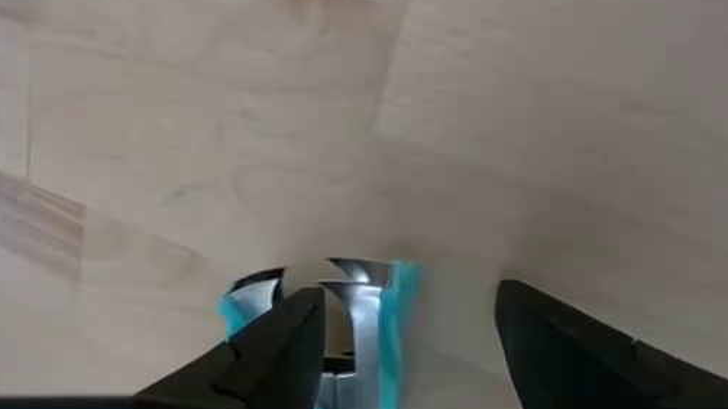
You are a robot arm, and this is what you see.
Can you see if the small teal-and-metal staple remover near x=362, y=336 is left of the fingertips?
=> Yes
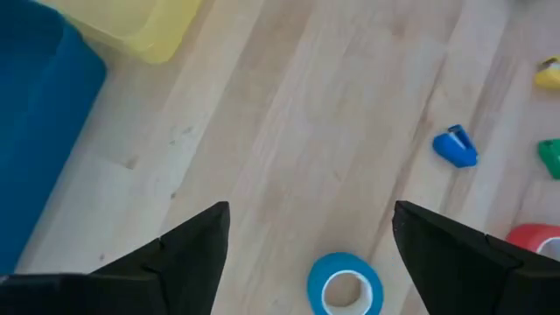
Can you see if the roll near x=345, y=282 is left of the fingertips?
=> No
